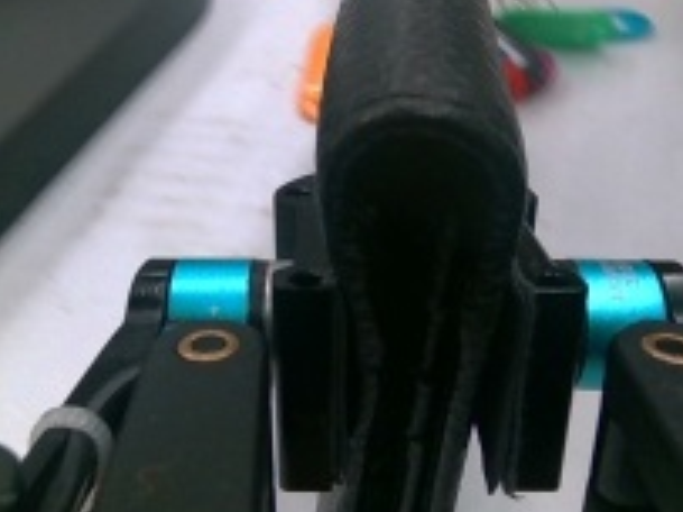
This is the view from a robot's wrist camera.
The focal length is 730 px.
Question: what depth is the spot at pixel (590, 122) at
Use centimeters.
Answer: Approx. 26.0 cm

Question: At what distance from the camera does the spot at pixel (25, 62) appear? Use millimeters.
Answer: Approx. 308 mm

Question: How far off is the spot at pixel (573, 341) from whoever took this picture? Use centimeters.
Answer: Approx. 7.4 cm

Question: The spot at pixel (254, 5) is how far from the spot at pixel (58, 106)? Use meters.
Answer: Approx. 0.127 m

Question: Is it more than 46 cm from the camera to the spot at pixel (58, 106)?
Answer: No

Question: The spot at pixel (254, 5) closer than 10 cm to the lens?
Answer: No

